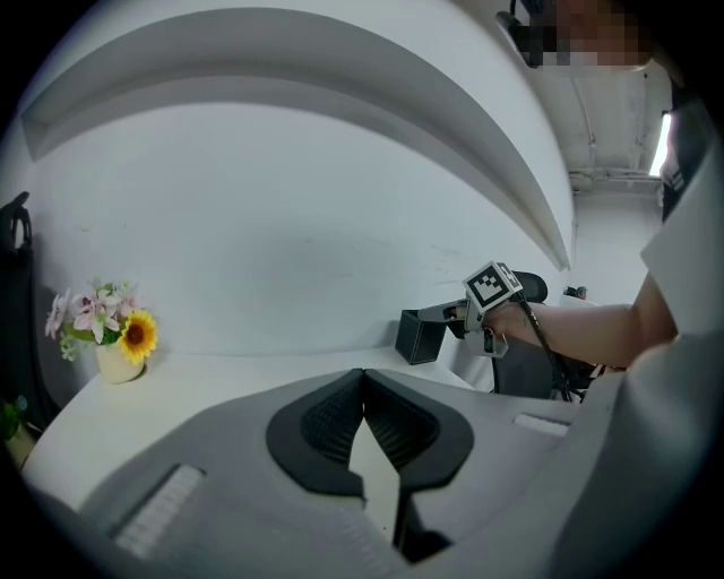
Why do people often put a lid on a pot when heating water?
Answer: The lid keeps heat in, so the water boils faster.
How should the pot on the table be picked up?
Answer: Grip it gently around its sides and keep it upright so the flowers aren't crushed.
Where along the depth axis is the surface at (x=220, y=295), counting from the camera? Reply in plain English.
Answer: The range from the camera to the surface at (x=220, y=295) is 288mm.
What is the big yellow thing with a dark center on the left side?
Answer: A sunflower
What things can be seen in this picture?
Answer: There is a pot of flowers, a white table, a black box, a person's arm, a cube with a black and white marker, and a gripper with dark jaws.
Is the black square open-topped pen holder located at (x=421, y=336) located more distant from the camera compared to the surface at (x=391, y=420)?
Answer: Yes
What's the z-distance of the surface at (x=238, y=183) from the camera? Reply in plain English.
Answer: The depth of the surface at (x=238, y=183) is 259mm.
